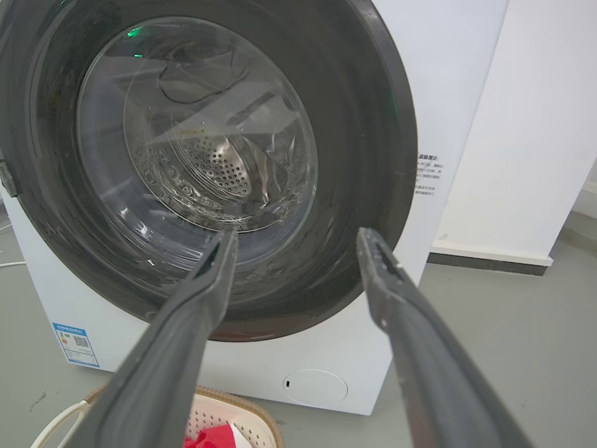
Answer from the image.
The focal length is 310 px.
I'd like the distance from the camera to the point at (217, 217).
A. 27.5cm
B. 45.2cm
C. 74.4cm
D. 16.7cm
B. 45.2cm

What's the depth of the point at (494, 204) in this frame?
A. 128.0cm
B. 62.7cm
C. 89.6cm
C. 89.6cm

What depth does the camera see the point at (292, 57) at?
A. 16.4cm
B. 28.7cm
B. 28.7cm

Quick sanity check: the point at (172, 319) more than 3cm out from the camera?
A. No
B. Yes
B. Yes

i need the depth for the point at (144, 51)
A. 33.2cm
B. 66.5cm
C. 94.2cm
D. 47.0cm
A. 33.2cm

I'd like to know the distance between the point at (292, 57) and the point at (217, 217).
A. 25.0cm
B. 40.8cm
A. 25.0cm

